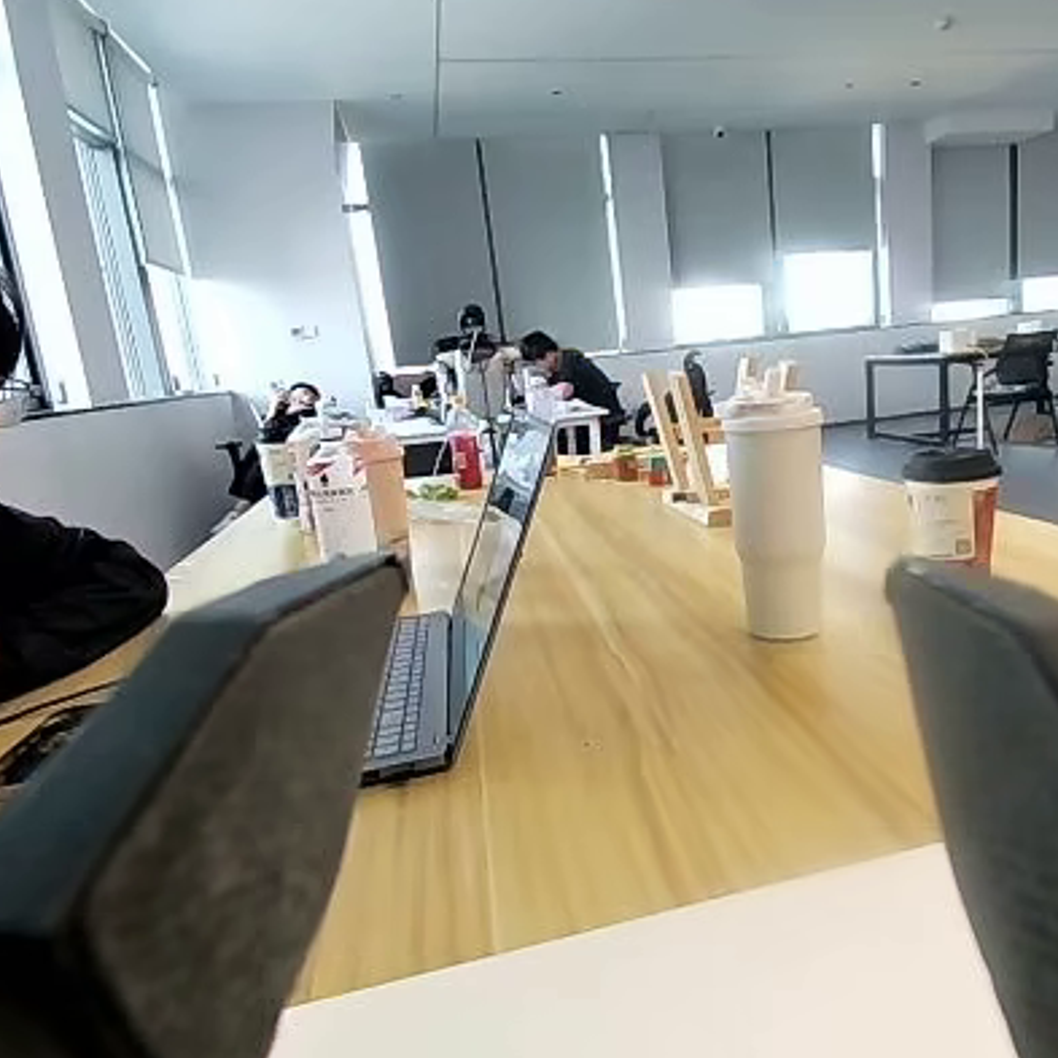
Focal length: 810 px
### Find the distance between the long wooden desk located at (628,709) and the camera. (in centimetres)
Approx. 55.1 centimetres.

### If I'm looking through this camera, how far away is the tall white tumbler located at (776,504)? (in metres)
Approx. 0.611 metres.

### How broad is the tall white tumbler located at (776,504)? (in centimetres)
Approx. 7.1 centimetres.

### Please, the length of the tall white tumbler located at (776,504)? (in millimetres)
Approx. 221 millimetres.

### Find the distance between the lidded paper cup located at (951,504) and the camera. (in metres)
Approx. 0.627 metres.

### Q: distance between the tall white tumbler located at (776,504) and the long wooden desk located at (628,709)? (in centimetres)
Approx. 18.7 centimetres.

